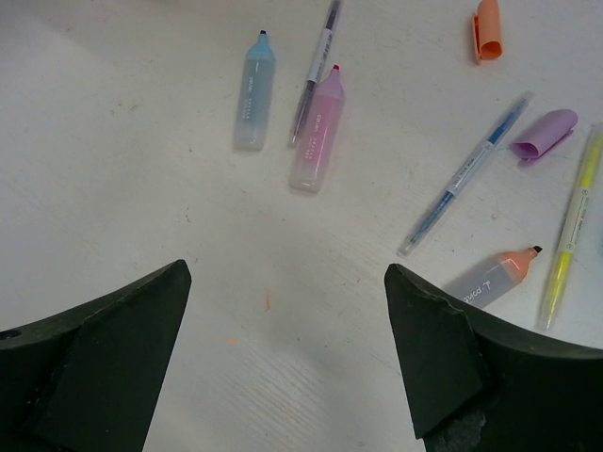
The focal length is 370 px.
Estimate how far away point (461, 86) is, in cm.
28.3
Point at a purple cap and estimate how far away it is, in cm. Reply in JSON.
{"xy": [551, 129], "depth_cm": 24.9}
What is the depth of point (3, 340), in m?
0.071
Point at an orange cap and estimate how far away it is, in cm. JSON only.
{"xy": [486, 21], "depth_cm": 27.2}
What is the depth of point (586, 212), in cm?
25.2
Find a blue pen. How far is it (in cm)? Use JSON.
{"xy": [486, 148], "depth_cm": 26.8}
